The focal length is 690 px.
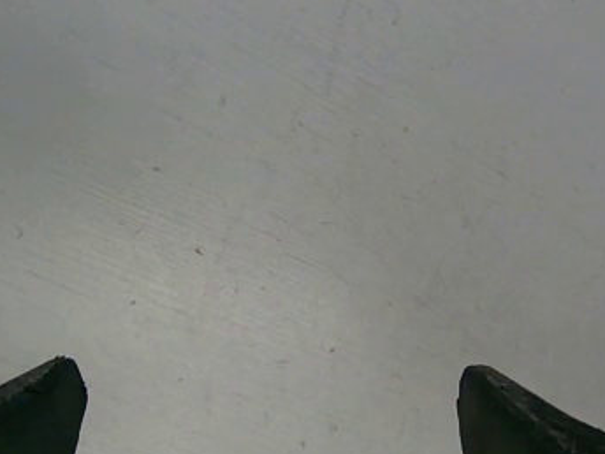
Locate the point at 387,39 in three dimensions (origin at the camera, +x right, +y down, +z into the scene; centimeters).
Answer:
(5.0, -10.9, 41.8)

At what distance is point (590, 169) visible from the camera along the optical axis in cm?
47.3

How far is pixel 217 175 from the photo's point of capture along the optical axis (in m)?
0.37

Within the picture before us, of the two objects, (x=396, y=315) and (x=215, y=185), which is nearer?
(x=215, y=185)

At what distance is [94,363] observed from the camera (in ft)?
1.11

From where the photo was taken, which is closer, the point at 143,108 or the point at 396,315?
the point at 143,108

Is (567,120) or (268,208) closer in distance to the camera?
(268,208)

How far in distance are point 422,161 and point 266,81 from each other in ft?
0.35

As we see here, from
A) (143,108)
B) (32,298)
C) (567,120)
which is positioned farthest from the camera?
(567,120)

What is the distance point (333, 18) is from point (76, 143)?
0.530 ft

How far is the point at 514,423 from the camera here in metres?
0.11

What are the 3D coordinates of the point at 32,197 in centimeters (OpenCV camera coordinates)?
(-13.0, -1.4, 33.3)

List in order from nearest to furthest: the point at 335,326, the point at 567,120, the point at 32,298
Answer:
1. the point at 32,298
2. the point at 335,326
3. the point at 567,120

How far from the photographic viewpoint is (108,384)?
33.9 cm

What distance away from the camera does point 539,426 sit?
10.2cm

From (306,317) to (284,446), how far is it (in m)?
0.07

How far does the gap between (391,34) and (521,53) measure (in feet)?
0.31

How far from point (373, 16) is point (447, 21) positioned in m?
0.05

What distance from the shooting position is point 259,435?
36.6cm

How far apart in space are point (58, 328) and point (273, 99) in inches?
6.54

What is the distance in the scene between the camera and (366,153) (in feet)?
1.33

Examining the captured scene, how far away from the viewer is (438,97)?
42.9 cm

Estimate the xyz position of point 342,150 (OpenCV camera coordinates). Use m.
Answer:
(0.022, -0.043, 0.401)
